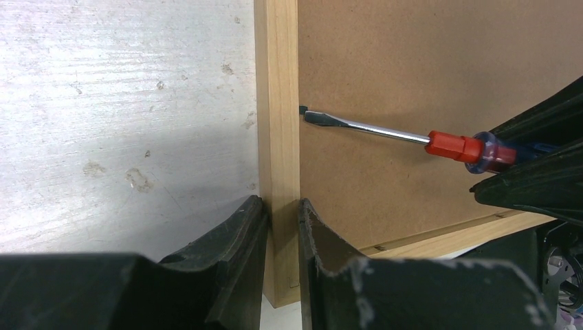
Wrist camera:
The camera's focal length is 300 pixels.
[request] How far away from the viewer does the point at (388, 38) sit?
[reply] The photo places the point at (388, 38) at a depth of 16.9 cm.
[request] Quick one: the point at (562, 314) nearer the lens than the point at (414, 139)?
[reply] No
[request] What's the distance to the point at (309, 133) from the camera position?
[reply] In this image, the depth of the point at (309, 133) is roughly 15.4 cm.
